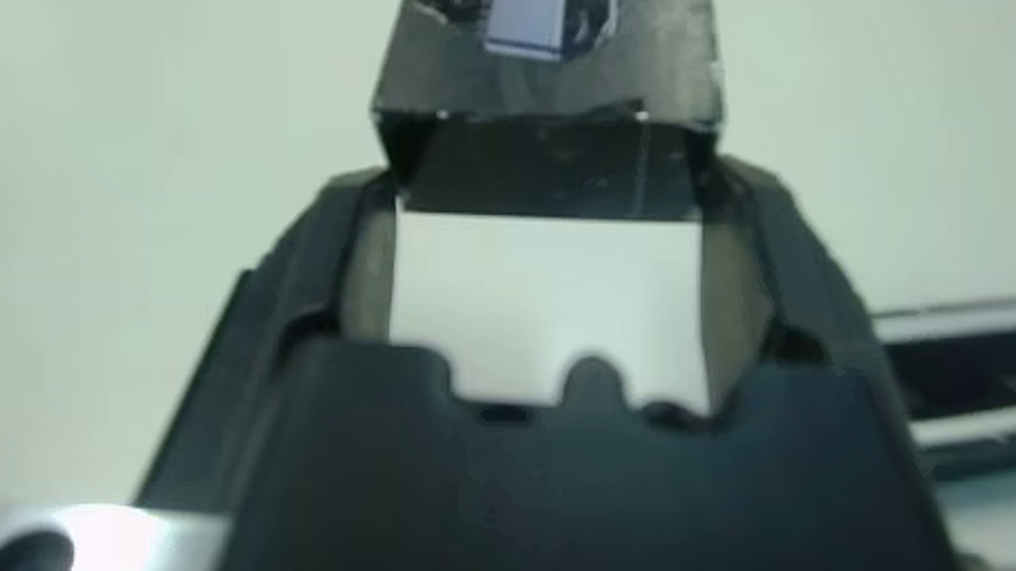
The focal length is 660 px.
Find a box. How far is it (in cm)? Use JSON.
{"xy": [547, 86], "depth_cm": 10.4}
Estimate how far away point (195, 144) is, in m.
0.320
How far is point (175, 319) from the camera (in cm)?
24.0
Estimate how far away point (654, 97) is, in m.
0.102
